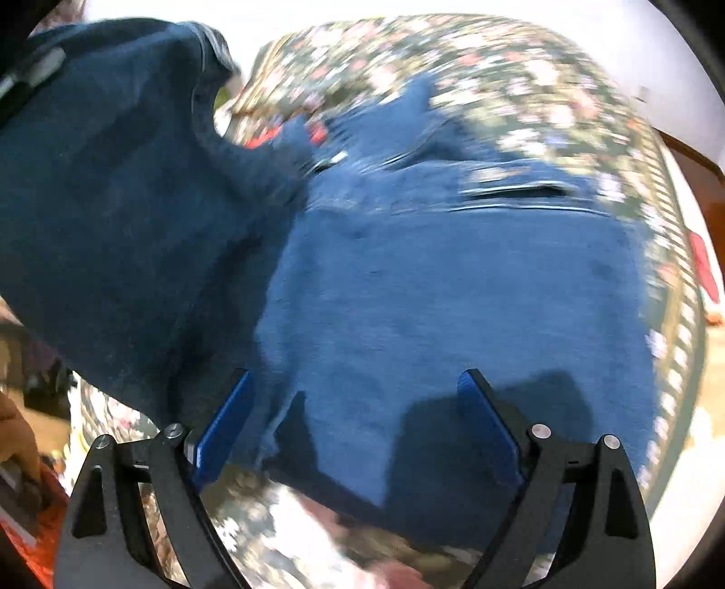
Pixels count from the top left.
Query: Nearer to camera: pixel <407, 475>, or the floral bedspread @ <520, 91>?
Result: Pixel <407, 475>.
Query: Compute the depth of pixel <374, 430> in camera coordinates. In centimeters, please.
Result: About 11.9 centimeters.
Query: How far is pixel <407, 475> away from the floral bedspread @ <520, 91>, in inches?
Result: About 15.3 inches.
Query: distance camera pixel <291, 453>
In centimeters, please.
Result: About 12.6 centimeters.
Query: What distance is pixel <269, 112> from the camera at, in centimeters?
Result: About 38.1 centimeters.
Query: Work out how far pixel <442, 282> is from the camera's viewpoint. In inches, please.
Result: About 5.6 inches.
